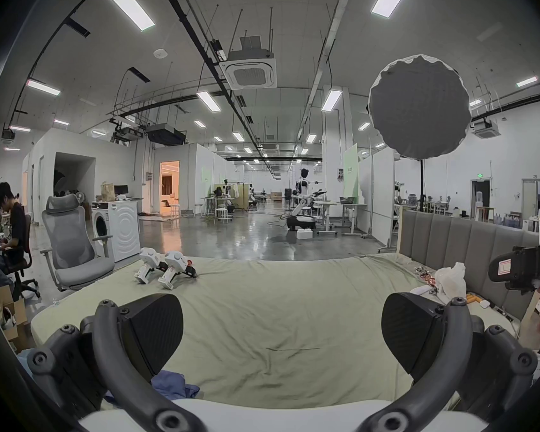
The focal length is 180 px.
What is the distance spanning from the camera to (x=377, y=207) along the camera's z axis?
10.220ft

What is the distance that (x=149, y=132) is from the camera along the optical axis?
17.628 feet

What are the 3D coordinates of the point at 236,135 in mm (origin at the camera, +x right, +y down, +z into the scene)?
(-1477, -3439, 7166)

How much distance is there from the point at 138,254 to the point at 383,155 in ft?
14.717

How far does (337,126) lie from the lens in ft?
18.924

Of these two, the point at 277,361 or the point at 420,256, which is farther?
the point at 420,256

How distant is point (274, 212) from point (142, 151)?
6160 millimetres

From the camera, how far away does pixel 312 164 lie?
7.437m

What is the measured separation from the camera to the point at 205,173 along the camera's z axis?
285.30 inches

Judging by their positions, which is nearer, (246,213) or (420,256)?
(420,256)

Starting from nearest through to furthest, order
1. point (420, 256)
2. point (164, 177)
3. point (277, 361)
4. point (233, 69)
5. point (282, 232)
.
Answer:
1. point (277, 361)
2. point (420, 256)
3. point (233, 69)
4. point (282, 232)
5. point (164, 177)

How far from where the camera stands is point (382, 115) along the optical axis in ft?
3.327

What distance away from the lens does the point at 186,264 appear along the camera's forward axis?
926 millimetres

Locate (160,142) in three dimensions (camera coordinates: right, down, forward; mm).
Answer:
(-4596, -2944, 6247)

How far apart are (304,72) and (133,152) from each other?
7.347m

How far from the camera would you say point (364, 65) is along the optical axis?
369.3 cm

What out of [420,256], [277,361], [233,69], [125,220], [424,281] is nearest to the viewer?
[277,361]

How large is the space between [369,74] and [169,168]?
848.4 cm

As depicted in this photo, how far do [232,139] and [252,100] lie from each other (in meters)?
1.995

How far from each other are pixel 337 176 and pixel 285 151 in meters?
2.981

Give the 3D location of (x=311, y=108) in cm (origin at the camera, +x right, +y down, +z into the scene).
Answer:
(166.6, -441.5, 641.2)

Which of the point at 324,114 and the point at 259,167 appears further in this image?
the point at 259,167

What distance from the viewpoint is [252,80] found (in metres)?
2.960
